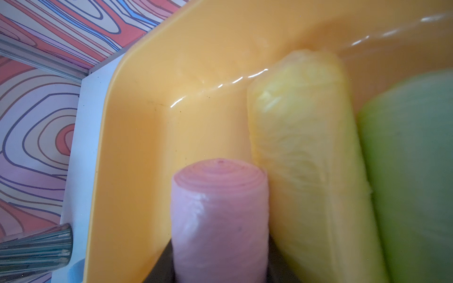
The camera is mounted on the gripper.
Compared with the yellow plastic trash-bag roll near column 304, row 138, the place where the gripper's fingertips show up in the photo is lower.
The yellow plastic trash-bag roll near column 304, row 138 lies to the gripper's right.
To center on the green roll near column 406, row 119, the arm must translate right.
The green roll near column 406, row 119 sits 58 millimetres from the camera.
